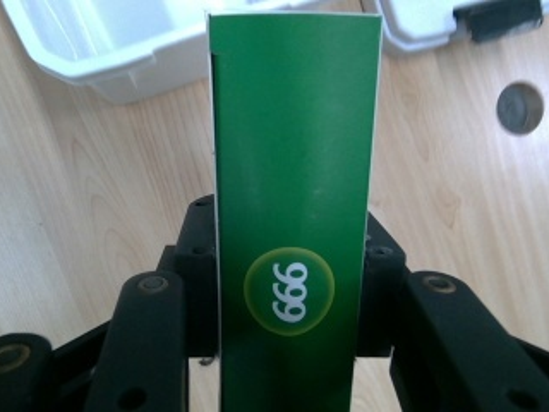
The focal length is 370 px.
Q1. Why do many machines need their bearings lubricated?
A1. Lubrication reduces friction and wear, which helps the bearings run smoothly and last longer.

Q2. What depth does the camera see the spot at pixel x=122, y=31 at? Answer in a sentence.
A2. From where the picture was taken, the spot at pixel x=122, y=31 is about 281 mm away.

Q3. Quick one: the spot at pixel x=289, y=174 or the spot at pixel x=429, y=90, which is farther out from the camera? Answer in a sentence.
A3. Given the spot at pixel x=429, y=90 and the spot at pixel x=289, y=174, the farther one from the lens is the spot at pixel x=429, y=90.

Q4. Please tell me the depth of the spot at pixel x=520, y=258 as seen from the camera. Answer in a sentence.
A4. The depth of the spot at pixel x=520, y=258 is 379 mm.

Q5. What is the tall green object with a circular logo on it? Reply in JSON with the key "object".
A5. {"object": "cardboard box"}

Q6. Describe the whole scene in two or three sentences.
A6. A narrow green box with a round logo stands out in the middle, between the black jointed fingers of a gripper. Behind it is a light wood-grain surface with a whitish plastic container at the top left and another pale item with a black part at the top right. A round, dark grey object or hole can be seen on the right side.

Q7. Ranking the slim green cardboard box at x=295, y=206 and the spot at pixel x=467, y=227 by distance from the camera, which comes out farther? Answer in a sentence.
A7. Comparing the spot at pixel x=467, y=227 and the slim green cardboard box at x=295, y=206, the more distant object is the spot at pixel x=467, y=227.

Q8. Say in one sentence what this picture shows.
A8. A black robotic gripper is holding a slim green box above a light wood surface, with pale plastic containers behind it.

